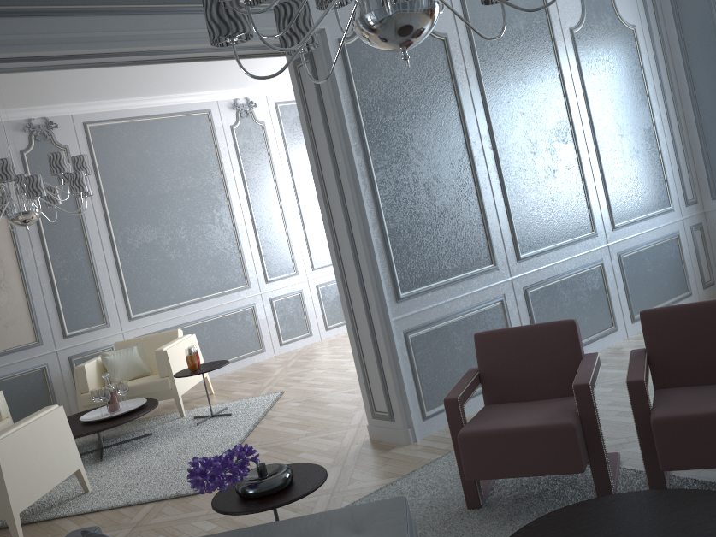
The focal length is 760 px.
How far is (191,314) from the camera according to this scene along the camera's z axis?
727cm

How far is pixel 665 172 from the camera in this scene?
573 cm

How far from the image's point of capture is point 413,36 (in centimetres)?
191

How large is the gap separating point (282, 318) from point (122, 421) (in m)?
2.92

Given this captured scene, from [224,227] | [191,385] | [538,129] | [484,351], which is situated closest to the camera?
[484,351]

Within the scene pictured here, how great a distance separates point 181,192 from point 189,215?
23 centimetres

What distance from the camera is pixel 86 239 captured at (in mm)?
6715

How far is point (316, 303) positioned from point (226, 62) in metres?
2.84

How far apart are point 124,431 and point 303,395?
1401 millimetres

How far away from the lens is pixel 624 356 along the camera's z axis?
4.85 m

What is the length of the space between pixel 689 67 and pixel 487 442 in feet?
14.0

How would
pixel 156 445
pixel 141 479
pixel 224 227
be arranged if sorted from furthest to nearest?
pixel 224 227, pixel 156 445, pixel 141 479

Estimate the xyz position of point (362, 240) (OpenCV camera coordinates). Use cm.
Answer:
(2, -15, 399)

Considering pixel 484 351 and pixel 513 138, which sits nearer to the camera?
pixel 484 351

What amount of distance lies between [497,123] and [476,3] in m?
0.76

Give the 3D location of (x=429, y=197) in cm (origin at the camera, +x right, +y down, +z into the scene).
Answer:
(40, -40, 427)

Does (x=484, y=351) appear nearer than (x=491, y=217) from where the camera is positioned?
Yes

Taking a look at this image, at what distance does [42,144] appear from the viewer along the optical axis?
654 centimetres

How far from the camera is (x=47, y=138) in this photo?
6.56m

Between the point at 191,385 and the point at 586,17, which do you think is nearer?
the point at 586,17

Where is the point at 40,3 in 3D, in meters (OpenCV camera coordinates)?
(-1.30, -1.09, 3.06)

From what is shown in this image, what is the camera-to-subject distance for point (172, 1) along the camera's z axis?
11.2ft

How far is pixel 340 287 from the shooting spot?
166 inches
